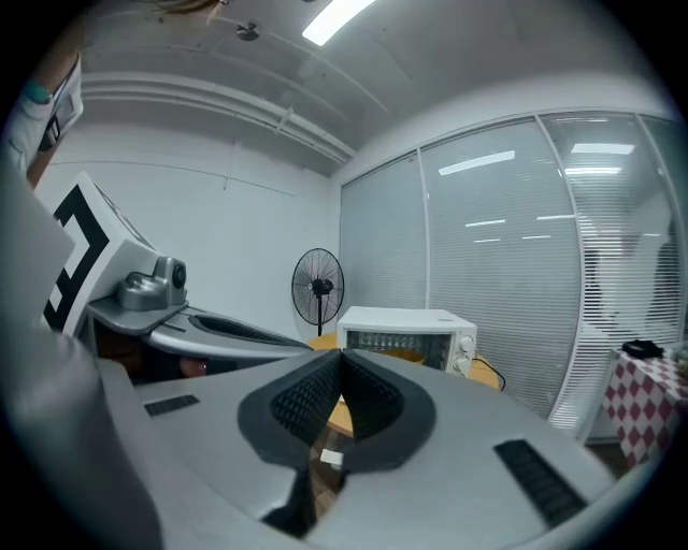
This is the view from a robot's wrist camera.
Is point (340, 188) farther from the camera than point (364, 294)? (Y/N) Y
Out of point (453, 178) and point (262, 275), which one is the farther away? point (262, 275)
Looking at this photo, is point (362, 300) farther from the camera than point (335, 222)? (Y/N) N
